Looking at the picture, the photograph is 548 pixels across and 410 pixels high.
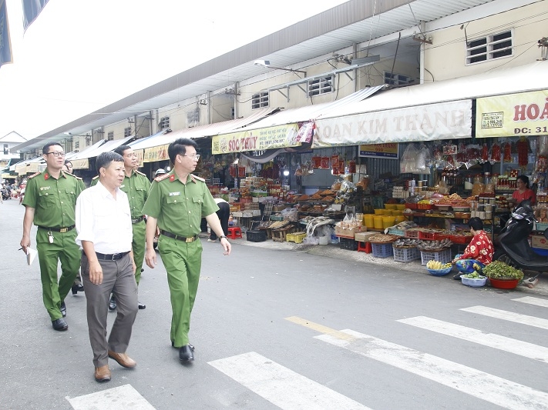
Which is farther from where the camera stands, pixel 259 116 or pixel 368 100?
pixel 259 116

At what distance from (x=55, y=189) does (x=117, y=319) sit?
220cm

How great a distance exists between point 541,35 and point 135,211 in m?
7.87

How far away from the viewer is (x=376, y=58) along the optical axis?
11447mm

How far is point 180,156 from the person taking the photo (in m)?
4.55

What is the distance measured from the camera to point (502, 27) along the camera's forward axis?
30.6 feet

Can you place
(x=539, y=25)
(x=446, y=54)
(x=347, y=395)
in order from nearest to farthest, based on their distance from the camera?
(x=347, y=395) → (x=539, y=25) → (x=446, y=54)

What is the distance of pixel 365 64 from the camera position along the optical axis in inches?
446

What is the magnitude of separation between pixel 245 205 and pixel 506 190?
24.6 ft

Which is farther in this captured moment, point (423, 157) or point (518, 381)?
point (423, 157)

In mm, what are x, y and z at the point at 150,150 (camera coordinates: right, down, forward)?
(-4394, -1949, 16685)

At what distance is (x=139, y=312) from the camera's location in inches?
235

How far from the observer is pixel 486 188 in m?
10.3

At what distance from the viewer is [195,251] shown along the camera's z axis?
179 inches

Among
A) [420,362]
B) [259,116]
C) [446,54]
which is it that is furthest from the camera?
[259,116]

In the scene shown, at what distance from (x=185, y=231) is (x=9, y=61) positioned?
251 cm

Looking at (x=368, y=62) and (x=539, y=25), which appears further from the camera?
(x=368, y=62)

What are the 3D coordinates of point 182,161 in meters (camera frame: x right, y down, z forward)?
(-0.89, -0.42, 4.55)

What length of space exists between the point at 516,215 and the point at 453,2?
15.1 feet

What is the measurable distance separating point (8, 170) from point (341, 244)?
4921 centimetres

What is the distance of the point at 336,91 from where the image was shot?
42.1ft

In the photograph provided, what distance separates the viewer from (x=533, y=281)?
736 centimetres

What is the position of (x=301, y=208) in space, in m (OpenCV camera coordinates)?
(0.77, 0.08, 13.13)
